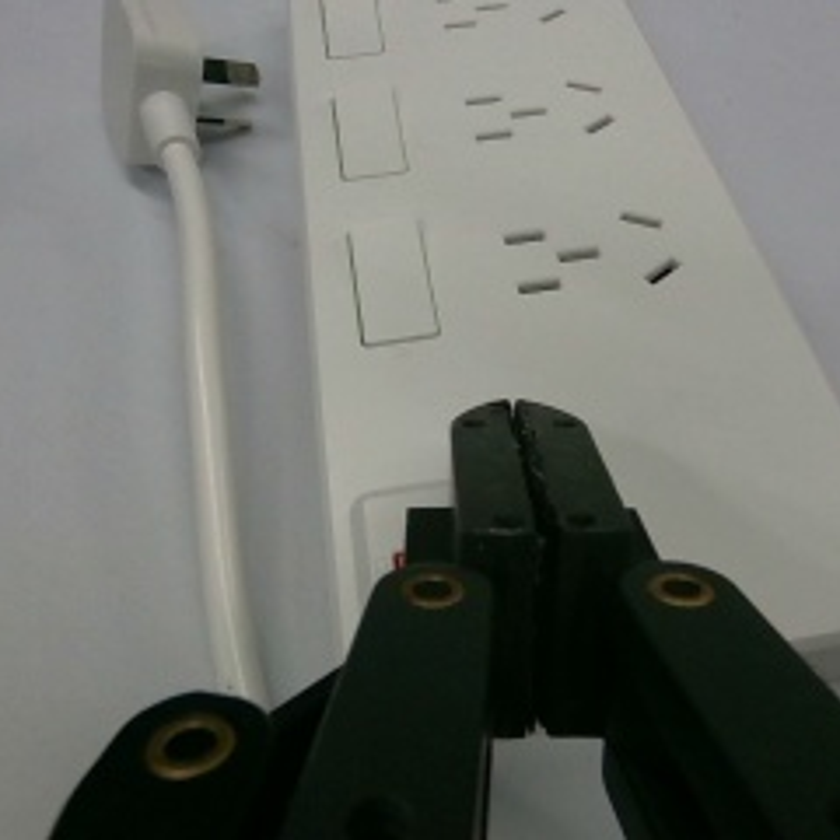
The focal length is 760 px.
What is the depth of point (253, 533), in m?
0.142
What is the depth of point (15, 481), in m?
0.150
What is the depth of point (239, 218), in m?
0.189
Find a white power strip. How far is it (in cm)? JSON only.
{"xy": [582, 264], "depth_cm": 14.2}
